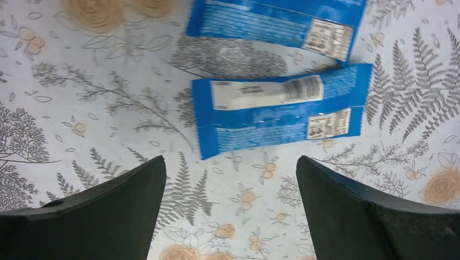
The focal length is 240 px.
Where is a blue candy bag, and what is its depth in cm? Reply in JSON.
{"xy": [313, 25], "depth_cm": 15.9}
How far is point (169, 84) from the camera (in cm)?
18.3
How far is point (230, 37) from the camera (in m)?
0.166
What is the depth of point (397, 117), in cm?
21.6
